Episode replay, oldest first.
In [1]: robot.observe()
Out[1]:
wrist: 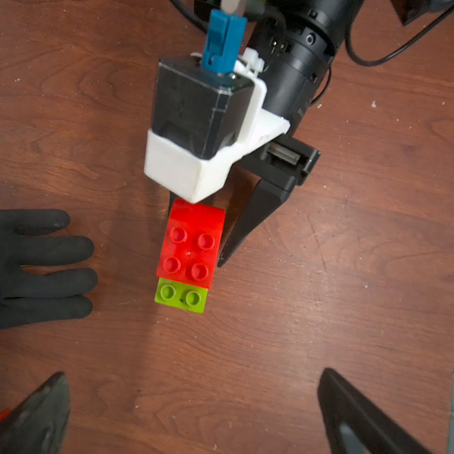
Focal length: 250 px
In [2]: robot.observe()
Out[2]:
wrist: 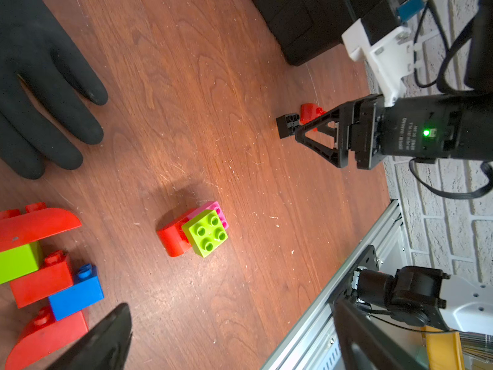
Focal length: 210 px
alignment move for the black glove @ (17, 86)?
left 16.0 centimetres / up 8.3 centimetres

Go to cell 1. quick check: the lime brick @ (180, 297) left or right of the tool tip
left

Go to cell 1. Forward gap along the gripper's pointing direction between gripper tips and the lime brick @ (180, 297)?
7.4 centimetres

